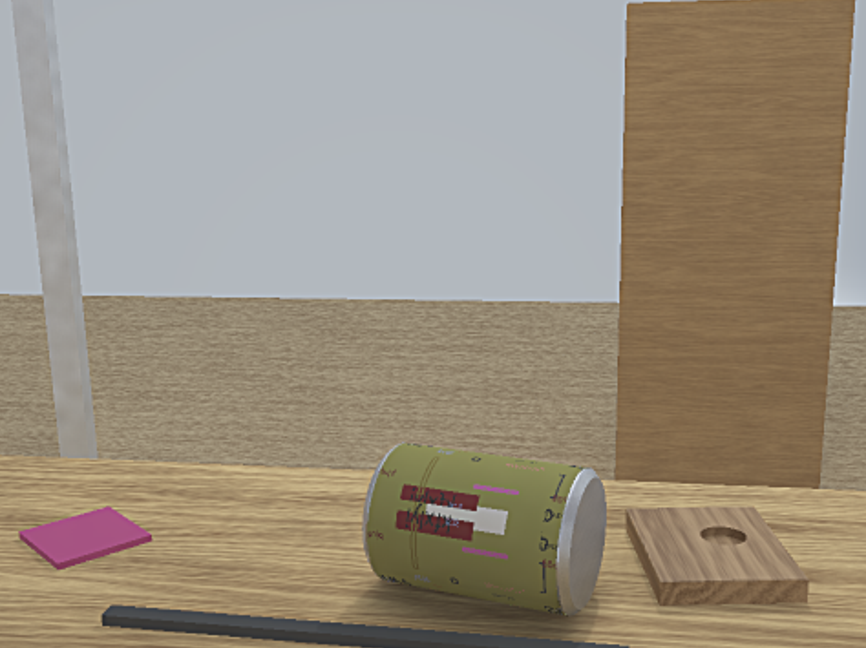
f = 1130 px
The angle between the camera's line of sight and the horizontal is 14°.
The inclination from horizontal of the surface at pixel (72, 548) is 1°.
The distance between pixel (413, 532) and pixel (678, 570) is 0.14 m.
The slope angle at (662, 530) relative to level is 0°.
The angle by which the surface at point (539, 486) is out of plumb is 65°.
